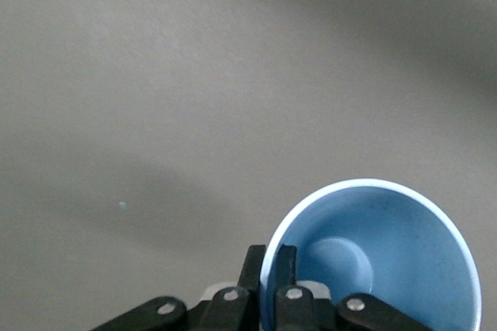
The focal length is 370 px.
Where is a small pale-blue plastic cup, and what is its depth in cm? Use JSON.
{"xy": [366, 235], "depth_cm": 19.3}
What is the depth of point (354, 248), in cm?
20.8
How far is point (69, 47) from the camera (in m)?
0.399
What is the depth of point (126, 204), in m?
0.399
